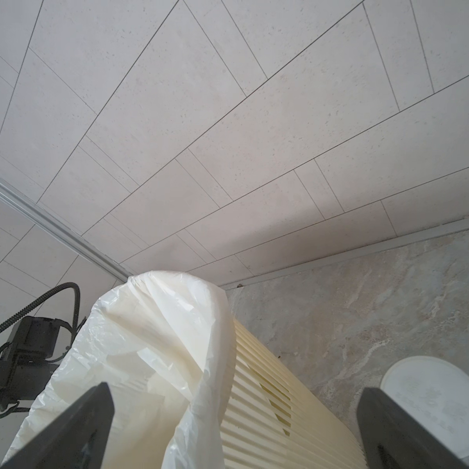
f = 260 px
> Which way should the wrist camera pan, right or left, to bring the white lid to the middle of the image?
right
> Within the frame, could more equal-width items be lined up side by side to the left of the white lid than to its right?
yes
